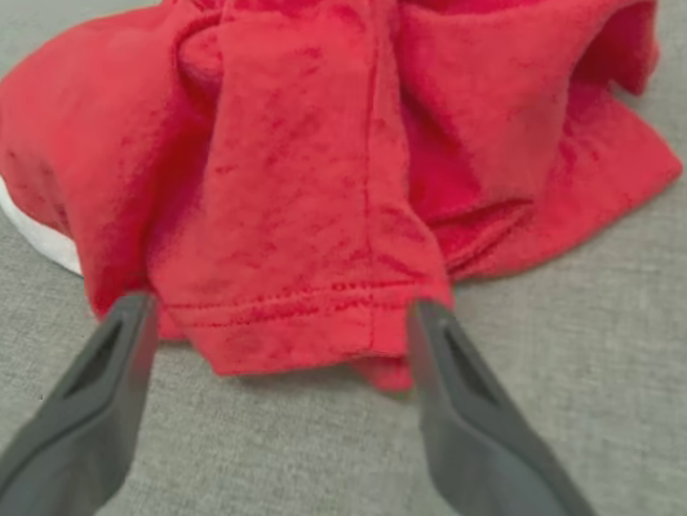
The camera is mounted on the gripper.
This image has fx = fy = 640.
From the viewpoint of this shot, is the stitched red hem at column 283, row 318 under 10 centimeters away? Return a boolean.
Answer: false
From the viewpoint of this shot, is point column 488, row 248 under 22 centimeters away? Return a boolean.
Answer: true
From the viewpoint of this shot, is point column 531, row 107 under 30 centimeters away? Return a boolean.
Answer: true
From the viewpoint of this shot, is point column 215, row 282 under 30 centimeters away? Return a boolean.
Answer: true
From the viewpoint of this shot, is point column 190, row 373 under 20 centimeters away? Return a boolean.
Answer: true
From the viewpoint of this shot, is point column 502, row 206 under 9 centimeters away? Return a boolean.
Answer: false
